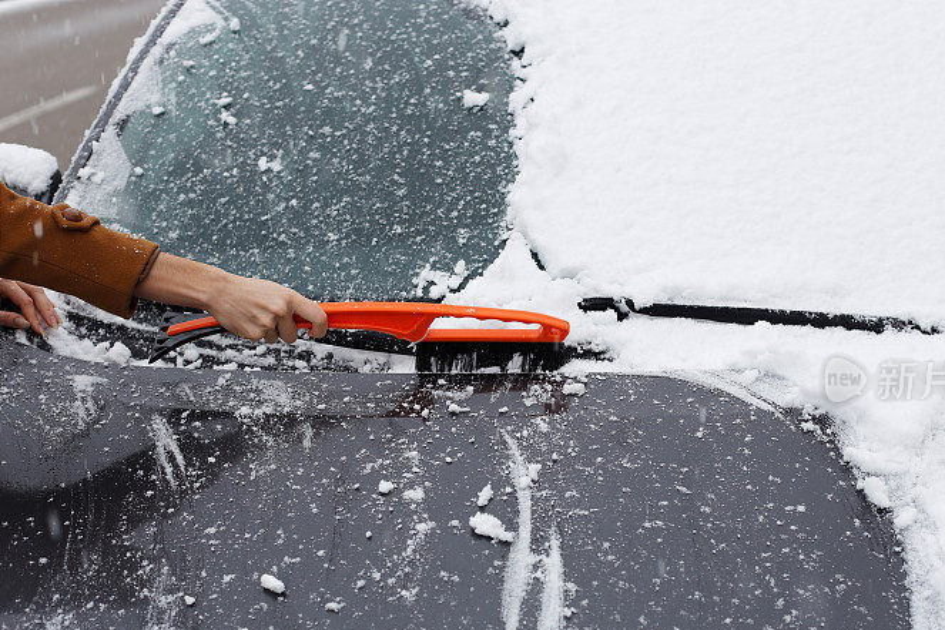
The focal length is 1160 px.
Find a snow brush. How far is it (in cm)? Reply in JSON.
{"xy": [421, 335], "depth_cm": 144.4}
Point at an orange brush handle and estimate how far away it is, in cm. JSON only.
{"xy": [424, 318], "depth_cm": 142.5}
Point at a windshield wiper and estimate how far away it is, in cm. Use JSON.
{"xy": [761, 317], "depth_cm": 147.2}
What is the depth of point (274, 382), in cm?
142.3
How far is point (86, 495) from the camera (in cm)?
131.1
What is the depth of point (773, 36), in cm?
176.4
